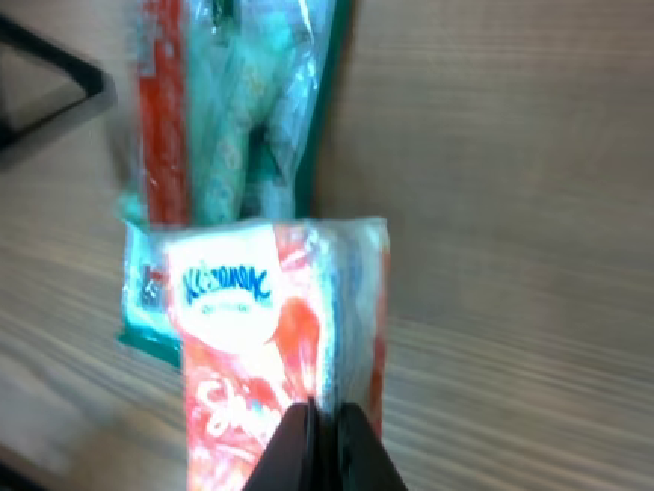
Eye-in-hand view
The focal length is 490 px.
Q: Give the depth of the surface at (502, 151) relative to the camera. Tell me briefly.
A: About 224 millimeters.
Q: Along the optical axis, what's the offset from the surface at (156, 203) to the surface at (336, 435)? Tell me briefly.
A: -175 millimeters, approximately.
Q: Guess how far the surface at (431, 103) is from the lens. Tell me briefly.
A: Somewhere near 236 millimeters.
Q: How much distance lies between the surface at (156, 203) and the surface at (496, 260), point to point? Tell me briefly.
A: 176 millimeters or so.
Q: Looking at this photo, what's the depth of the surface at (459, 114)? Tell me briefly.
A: 231 millimeters or so.
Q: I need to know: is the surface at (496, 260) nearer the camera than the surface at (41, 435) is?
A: Yes
